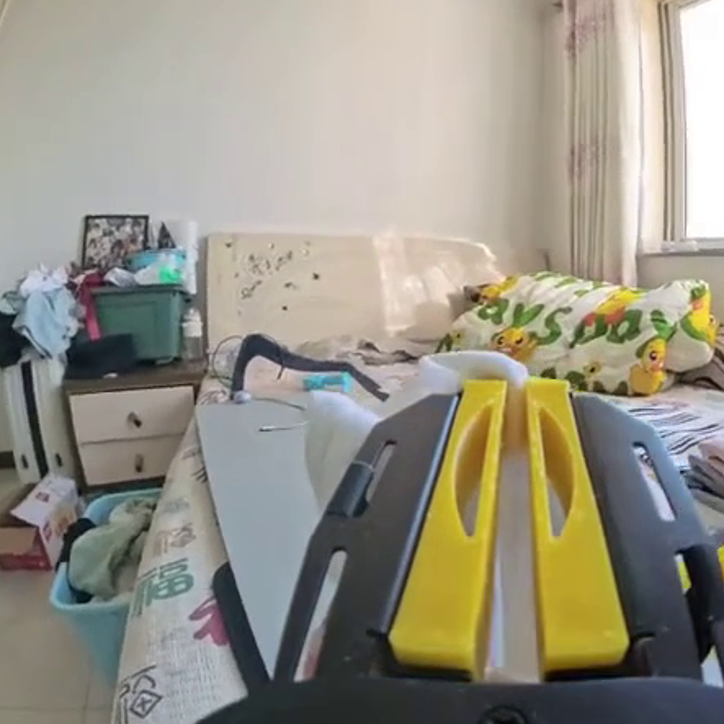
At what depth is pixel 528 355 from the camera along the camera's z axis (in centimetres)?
166.7

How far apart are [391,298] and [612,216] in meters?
1.350

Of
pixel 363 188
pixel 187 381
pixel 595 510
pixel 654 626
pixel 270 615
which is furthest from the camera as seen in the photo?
pixel 363 188

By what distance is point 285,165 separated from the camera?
250.7cm

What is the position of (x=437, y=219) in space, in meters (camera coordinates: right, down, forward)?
(0.437, -0.886, 2.785)

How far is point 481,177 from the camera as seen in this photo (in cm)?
281.5

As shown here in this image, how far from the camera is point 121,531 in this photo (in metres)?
0.999

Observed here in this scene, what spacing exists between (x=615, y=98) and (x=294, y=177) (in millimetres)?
1878

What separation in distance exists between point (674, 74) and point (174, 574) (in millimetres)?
3232

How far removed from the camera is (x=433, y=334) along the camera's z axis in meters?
2.713

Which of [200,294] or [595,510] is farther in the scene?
[200,294]

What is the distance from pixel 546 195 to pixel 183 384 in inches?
99.75

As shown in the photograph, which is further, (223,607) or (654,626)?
(223,607)

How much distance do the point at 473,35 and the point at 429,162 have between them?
100.5 centimetres

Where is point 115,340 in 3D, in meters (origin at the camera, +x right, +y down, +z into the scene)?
(-1.121, -0.093, 1.996)

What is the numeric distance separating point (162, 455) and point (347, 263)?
1.395m

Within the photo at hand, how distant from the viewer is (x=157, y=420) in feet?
6.220

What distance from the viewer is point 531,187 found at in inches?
114.96

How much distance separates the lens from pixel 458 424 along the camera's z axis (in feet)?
0.339

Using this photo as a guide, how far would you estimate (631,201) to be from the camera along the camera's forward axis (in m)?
2.122

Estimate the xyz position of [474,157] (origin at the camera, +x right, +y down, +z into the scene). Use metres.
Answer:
(0.671, -1.339, 2.787)

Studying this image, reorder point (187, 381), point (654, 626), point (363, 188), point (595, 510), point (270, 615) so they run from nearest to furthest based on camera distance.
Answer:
1. point (654, 626)
2. point (595, 510)
3. point (270, 615)
4. point (187, 381)
5. point (363, 188)

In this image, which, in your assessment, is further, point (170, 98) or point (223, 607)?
point (170, 98)
